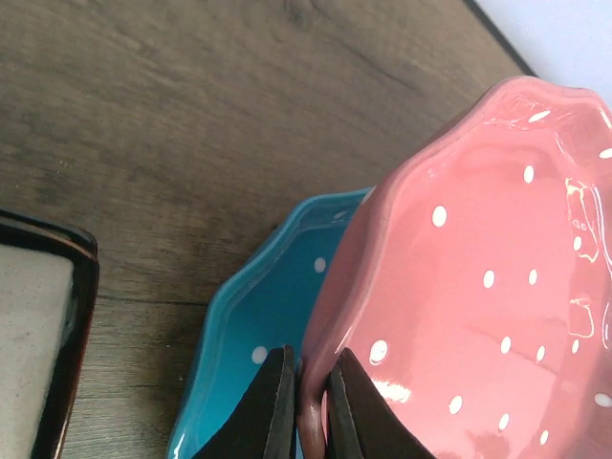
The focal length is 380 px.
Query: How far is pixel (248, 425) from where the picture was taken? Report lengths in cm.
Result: 5.9 cm
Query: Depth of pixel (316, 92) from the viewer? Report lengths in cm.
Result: 18.1 cm
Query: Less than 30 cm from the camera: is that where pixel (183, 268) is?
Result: Yep
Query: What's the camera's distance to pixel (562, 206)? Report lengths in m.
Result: 0.161 m
